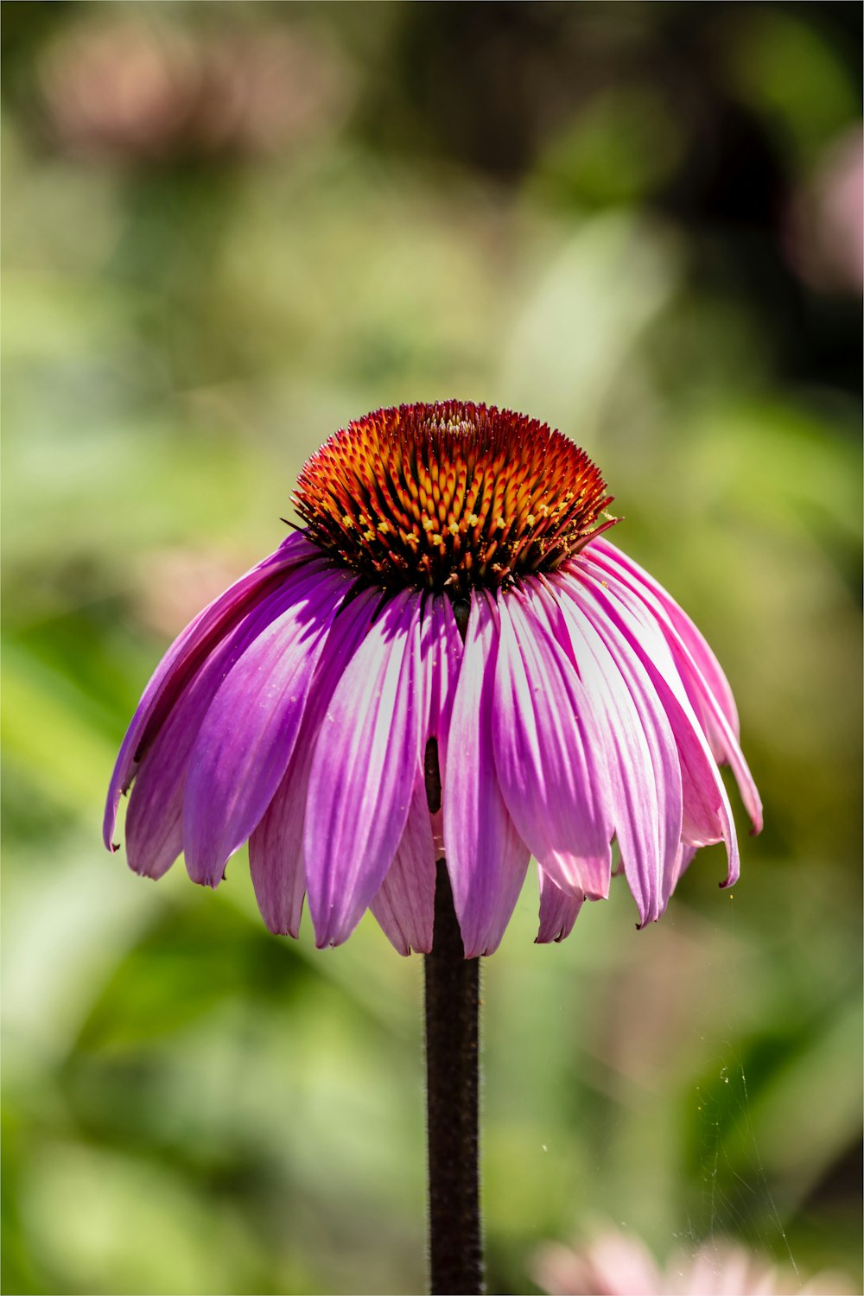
The purple flower at (436, 697) and the flower center florets at (449, 497): distance?
0.025 m
Could you tell me whether the purple flower at (436, 697) would fit into a gap 0.14 m wide? Return a boolean.
true
Report the longest visible dimension of the flower center florets.
0.034 m
Estimate the physical length of the drooping petal at (478, 797) from the picture.
0.034 m
